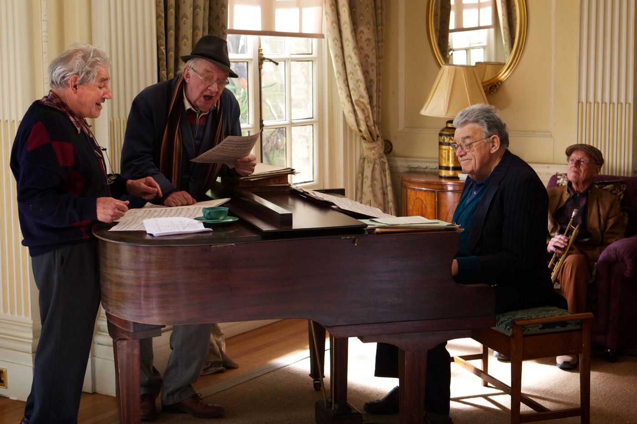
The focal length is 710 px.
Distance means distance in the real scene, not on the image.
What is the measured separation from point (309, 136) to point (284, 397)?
2.22 metres

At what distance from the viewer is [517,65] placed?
5.04 meters

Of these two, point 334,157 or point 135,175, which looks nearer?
point 135,175

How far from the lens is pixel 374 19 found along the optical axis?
207 inches

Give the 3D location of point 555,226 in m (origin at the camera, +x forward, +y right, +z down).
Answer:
(4.17, 1.39, 0.08)

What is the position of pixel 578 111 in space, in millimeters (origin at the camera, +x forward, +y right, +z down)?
(4633, 1699, -656)

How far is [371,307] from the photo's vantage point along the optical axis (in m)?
2.19

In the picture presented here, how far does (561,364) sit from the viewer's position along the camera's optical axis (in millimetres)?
3748

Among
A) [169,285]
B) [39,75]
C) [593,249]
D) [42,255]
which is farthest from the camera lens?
[593,249]

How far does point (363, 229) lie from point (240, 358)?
2.02m

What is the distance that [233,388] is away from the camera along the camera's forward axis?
3.53 metres

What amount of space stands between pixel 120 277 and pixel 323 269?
0.61m

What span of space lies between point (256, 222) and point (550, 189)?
8.48 ft

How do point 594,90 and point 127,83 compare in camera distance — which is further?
point 594,90

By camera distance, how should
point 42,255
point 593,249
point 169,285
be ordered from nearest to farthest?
point 169,285 → point 42,255 → point 593,249

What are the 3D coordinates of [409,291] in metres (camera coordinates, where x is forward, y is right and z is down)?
(2.20, 0.28, 0.25)

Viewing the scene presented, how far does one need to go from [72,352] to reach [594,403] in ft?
7.66

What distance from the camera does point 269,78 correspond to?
4668 mm

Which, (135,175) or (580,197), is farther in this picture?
(580,197)

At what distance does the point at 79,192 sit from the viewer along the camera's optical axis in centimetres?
251

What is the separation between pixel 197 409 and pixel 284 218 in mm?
1422

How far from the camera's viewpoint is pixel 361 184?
5.39 m

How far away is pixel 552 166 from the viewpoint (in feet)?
16.1
